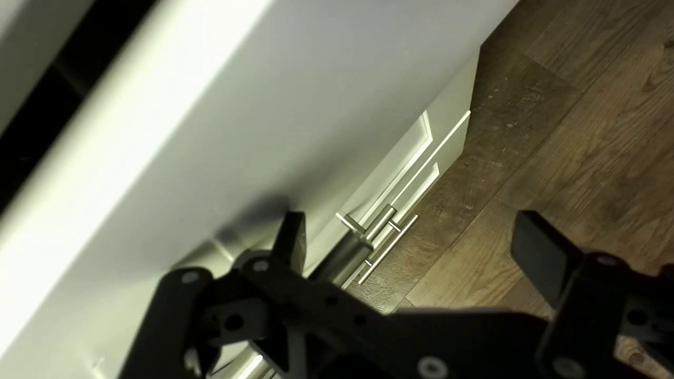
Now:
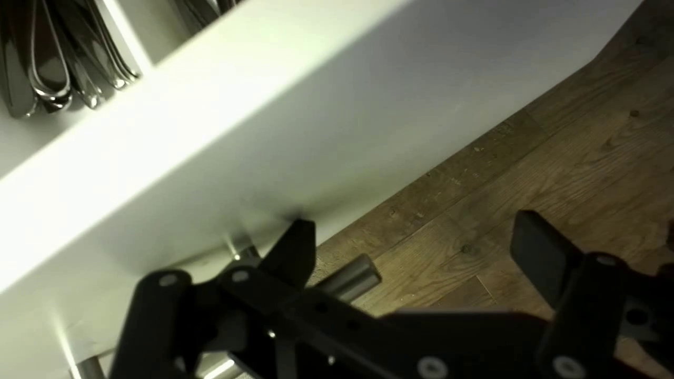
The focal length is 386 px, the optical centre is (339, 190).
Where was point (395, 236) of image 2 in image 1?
[449, 234]
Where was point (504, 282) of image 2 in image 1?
hidden
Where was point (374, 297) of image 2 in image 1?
[445, 300]
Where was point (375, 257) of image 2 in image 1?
[435, 261]
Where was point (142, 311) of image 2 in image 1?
on the gripper
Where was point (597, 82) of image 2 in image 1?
[620, 21]
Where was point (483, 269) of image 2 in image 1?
hidden
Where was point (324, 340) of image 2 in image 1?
on the gripper
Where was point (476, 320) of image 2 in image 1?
on the gripper
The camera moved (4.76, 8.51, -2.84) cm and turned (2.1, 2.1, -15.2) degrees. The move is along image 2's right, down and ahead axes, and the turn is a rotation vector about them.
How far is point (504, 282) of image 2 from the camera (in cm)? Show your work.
In image 1: hidden, so can't triangulate
Depth ≈ 85.8 cm
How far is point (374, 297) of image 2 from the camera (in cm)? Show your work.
In image 1: (445, 300)
Lens distortion: small
Corrected for the turn = (445, 300) rotated by (-2.1, -2.1, 15.2) degrees = (397, 337)
Parallax in y = 337 - 297 = 40 px
Pixels from centre = 337 - 190 = 147 px
Depth = (focal length · move down - pixels from centre · move ahead) / parallax = (386 · 8.51 - 147 · (-2.84)) / 40 = (3284.86 - (-417.48)) / 40 = 3702.34 / 40 = 92.6 cm
